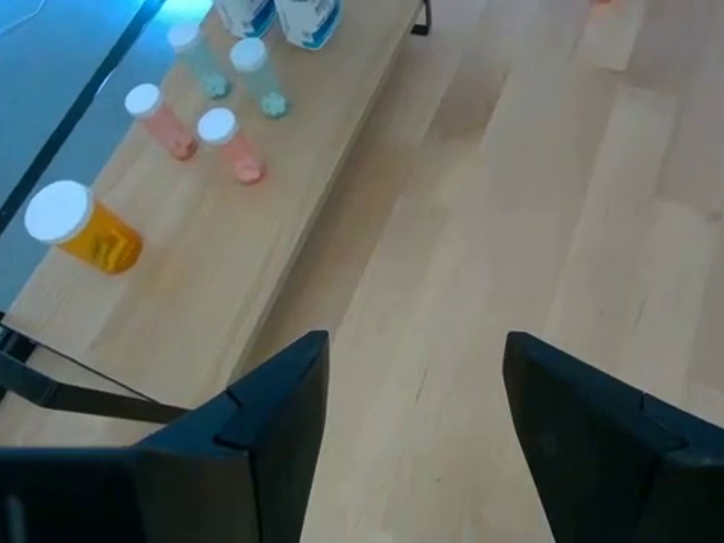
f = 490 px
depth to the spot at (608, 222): 36 cm
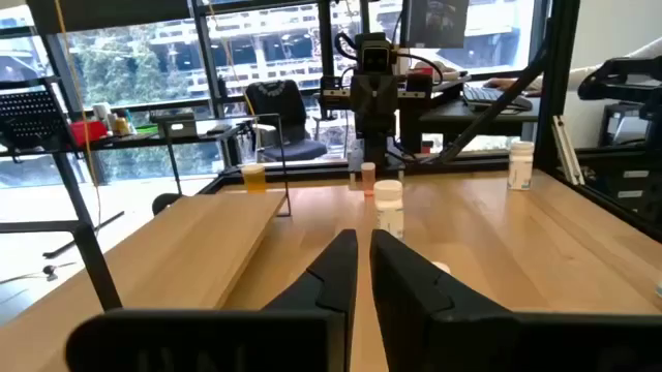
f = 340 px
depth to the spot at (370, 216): 57 cm
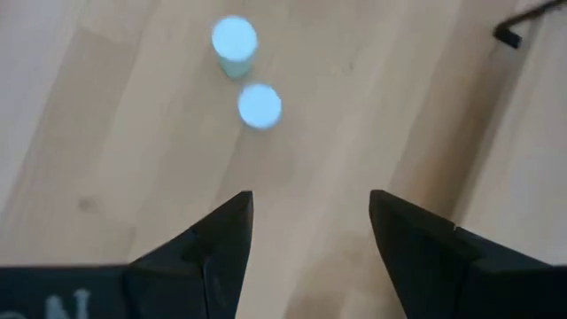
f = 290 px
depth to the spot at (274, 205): 24 cm
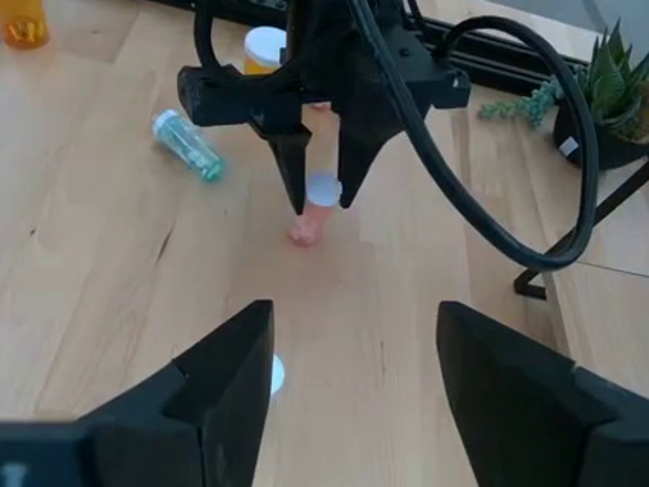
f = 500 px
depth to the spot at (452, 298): 39 cm
